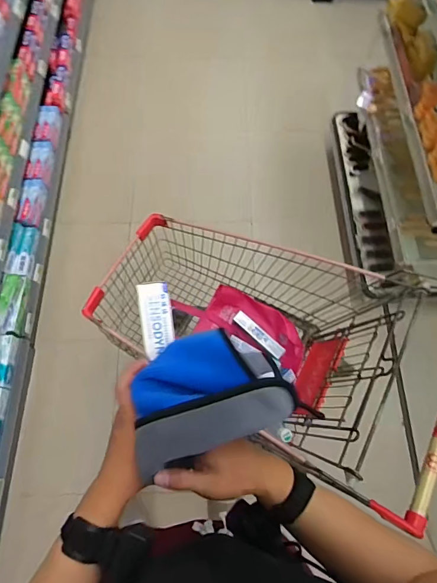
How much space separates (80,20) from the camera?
2.111 m

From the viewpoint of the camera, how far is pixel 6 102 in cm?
145.0

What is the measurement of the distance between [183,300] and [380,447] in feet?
3.090

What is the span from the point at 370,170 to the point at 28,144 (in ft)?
4.626

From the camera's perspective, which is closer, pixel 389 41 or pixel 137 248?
pixel 137 248

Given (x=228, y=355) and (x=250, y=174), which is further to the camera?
(x=250, y=174)

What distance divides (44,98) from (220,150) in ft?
2.800

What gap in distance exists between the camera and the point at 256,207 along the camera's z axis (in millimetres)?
1878

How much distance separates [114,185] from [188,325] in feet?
3.298

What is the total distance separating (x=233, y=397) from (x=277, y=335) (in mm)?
796

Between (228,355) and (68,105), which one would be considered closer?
(228,355)

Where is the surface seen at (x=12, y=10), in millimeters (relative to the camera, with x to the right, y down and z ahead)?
(-771, -1050, 1484)

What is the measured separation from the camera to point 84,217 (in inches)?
71.09

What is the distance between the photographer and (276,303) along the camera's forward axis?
3.945 ft

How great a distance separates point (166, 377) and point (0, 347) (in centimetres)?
114.9

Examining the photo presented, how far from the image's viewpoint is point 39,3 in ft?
5.655

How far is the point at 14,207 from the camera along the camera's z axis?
4.849ft

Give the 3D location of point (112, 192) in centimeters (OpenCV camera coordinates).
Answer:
(-50.2, -47.1, 188.2)

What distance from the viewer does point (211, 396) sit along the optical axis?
41.7 centimetres

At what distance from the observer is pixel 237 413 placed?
408 mm

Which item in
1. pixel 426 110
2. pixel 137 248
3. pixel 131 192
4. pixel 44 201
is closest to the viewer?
pixel 137 248

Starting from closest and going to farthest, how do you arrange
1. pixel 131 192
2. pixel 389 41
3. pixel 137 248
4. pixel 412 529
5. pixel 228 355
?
1. pixel 228 355
2. pixel 412 529
3. pixel 137 248
4. pixel 389 41
5. pixel 131 192

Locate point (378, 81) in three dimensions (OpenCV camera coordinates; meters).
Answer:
(0.623, -0.820, 1.548)
